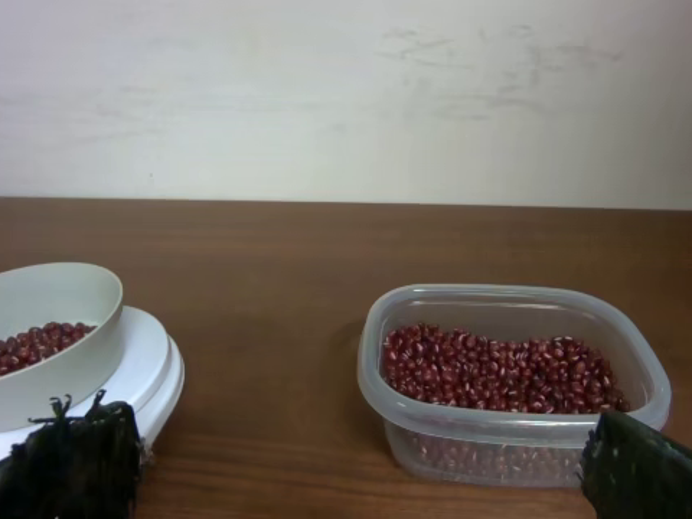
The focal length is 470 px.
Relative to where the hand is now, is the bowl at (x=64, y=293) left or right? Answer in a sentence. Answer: Pretty sure it's left.
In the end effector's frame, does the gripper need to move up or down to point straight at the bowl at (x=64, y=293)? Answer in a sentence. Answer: Go down.
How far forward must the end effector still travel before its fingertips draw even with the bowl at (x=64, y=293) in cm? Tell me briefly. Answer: 21.3 centimetres ahead.
